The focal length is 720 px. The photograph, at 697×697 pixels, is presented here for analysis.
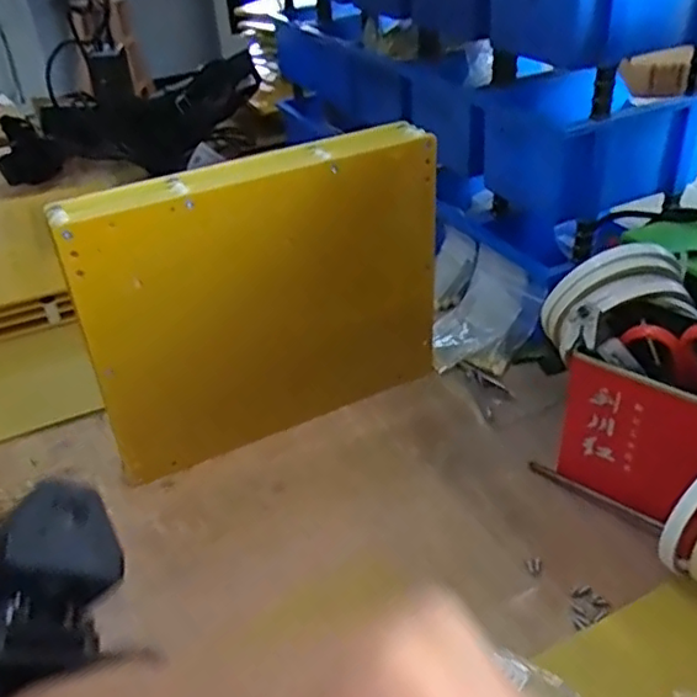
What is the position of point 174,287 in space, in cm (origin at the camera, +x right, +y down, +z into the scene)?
(-10.5, -3.7, 43.3)

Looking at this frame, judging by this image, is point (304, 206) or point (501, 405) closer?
point (304, 206)

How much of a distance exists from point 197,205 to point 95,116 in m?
0.752

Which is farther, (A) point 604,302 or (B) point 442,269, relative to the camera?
(B) point 442,269

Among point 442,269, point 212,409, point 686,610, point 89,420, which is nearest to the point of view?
point 686,610

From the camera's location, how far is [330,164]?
1.450 ft

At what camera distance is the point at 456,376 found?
56.6 cm

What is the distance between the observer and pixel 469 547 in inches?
17.07

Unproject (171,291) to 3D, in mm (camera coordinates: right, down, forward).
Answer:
(-107, -35, 434)

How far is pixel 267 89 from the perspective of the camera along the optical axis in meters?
1.216

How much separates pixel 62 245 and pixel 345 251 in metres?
0.176

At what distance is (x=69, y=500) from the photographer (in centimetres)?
19.9

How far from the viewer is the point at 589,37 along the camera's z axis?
459mm

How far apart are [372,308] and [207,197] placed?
14.6 centimetres

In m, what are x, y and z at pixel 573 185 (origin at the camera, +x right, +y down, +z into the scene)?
(0.163, -0.118, 0.519)

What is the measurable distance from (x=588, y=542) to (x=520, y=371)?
17.3 cm

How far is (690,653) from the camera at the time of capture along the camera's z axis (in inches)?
14.28

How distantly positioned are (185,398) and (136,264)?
0.106m

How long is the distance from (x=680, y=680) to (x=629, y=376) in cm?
15.7

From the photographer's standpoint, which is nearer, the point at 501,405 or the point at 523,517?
the point at 523,517

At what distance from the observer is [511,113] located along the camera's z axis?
591mm

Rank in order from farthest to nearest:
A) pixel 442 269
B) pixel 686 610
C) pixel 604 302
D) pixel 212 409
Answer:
1. pixel 442 269
2. pixel 212 409
3. pixel 604 302
4. pixel 686 610

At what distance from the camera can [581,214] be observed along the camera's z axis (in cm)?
53.3
